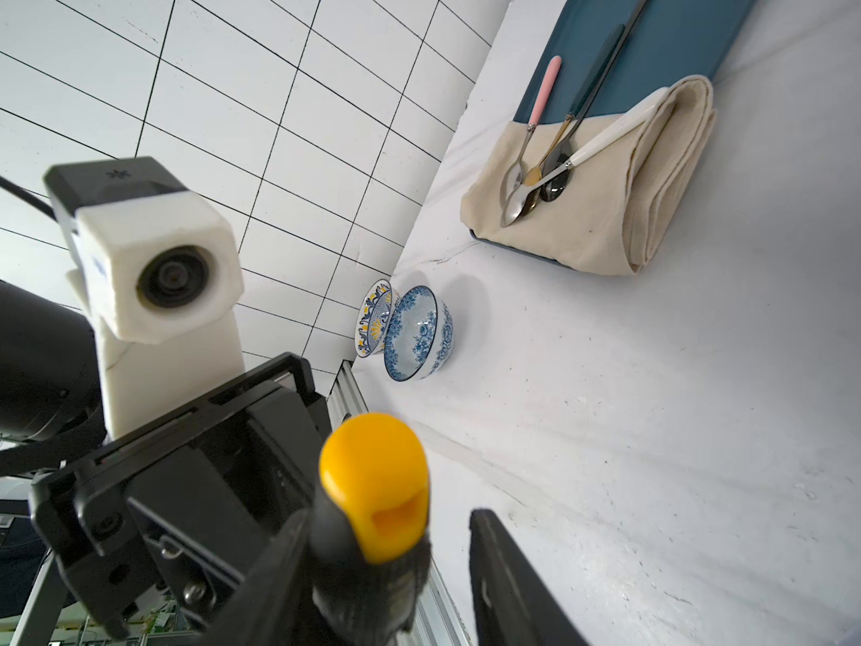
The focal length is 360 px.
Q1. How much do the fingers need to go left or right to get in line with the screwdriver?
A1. 0.5 centimeters left

